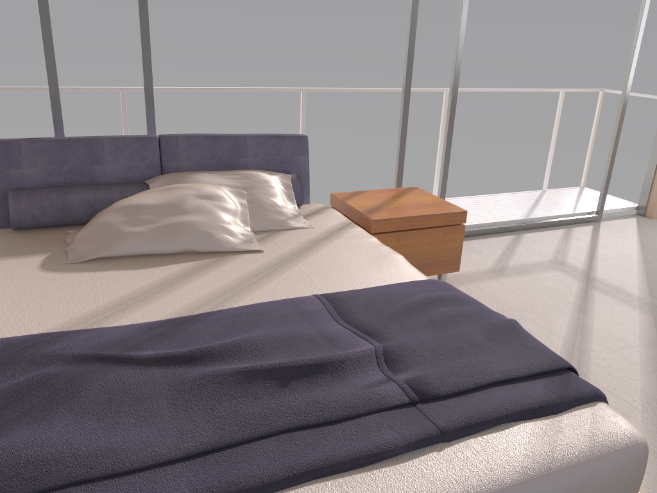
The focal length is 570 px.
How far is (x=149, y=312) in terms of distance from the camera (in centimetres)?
197

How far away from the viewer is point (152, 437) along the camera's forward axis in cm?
134

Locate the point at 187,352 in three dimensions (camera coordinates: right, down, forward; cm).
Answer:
(-40, 30, 163)

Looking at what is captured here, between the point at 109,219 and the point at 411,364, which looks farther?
the point at 109,219

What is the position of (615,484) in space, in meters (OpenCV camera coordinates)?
(0.73, 0.60, 1.44)

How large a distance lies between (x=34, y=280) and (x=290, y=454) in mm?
1381

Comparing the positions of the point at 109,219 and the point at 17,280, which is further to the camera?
the point at 109,219

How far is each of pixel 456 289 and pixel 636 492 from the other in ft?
3.03

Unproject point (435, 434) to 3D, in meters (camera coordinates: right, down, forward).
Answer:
(0.26, 0.46, 1.40)

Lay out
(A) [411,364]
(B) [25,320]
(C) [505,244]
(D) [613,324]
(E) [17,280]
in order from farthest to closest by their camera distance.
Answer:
(C) [505,244] > (D) [613,324] > (E) [17,280] > (B) [25,320] > (A) [411,364]

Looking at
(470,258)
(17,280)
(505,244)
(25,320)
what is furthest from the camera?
(505,244)

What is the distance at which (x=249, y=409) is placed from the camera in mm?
1449

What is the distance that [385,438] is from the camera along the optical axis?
4.53 feet

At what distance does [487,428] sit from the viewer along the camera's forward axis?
1.46 meters

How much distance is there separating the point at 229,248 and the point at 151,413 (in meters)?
1.16

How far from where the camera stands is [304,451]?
1.33 meters

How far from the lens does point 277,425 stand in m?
1.40

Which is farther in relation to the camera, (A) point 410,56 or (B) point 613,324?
(A) point 410,56

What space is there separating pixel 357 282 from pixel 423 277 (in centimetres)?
30

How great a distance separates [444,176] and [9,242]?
2971 mm

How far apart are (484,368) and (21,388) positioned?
1.27 metres

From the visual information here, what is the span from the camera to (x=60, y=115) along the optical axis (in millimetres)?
3114

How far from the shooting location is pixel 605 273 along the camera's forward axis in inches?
157
